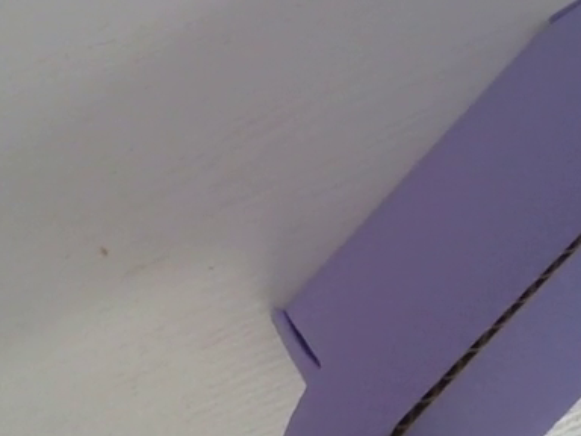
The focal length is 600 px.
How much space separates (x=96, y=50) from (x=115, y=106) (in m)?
0.022

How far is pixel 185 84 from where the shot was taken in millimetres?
221

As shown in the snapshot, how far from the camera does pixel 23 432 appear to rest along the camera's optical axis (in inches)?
8.09

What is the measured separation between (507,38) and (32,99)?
0.176 m

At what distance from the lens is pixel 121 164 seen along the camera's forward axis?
0.712 ft

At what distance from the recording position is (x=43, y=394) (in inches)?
8.16

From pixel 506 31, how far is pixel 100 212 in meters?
0.163

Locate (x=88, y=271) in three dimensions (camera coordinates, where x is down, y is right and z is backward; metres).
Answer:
(0.020, -0.074, -0.212)

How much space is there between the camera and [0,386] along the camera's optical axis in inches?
8.12

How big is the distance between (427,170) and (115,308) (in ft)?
0.400

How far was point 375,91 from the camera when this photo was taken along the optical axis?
22.5cm

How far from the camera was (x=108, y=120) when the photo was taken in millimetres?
218

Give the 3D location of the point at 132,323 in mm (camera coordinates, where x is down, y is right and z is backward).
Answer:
(38, -58, -211)

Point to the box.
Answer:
[524,261]

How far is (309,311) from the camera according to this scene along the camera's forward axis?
0.682 ft
